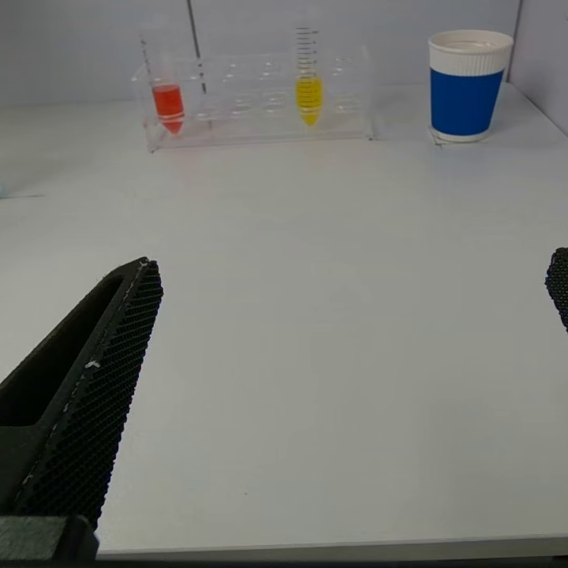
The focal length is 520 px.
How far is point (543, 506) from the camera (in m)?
0.222
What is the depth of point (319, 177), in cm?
47.7
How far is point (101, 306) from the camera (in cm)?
10.4
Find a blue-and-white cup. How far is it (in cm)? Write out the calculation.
Position in the image: (470, 52)
Endpoints: (431, 85), (499, 85)
Span in the image = 499 − 431 = 68 px
Physical span ≈ 6.4 cm
Distance from the camera = focal length × physical span ÷ span in the image = 520 × 6.4 ÷ 68 = 48.9 cm
